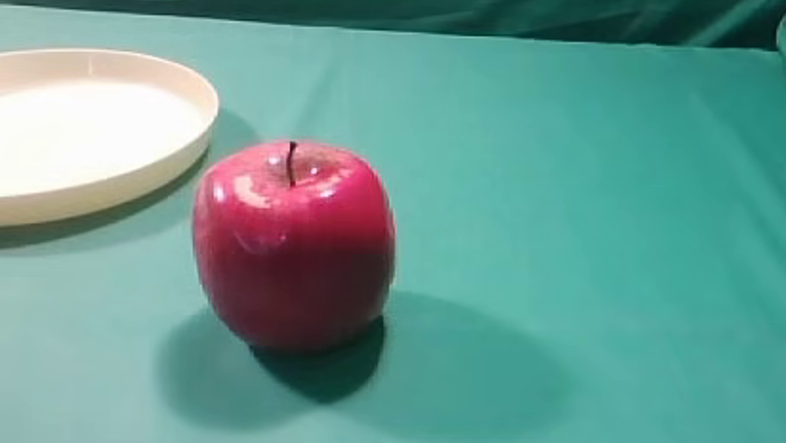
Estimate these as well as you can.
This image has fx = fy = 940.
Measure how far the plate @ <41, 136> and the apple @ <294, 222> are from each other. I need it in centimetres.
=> 26.0 centimetres
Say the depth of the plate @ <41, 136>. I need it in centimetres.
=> 50.5 centimetres
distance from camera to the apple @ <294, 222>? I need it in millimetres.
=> 329 millimetres
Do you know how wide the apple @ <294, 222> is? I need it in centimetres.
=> 7.1 centimetres
